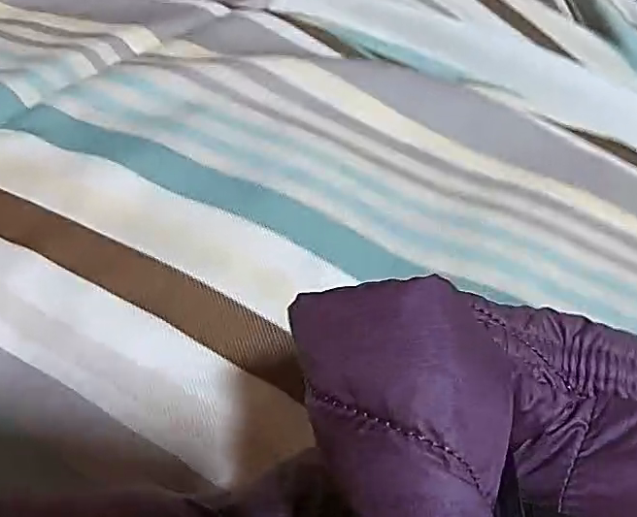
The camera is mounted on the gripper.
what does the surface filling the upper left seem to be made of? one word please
fabric
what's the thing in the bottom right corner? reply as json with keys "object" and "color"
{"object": "puffy stitched garment or padded item", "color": "purple"}
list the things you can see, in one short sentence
there's a striped cloth, like a bedsheet, and a puffy purple item with stitched seams.
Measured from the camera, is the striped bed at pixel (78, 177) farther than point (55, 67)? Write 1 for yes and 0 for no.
0
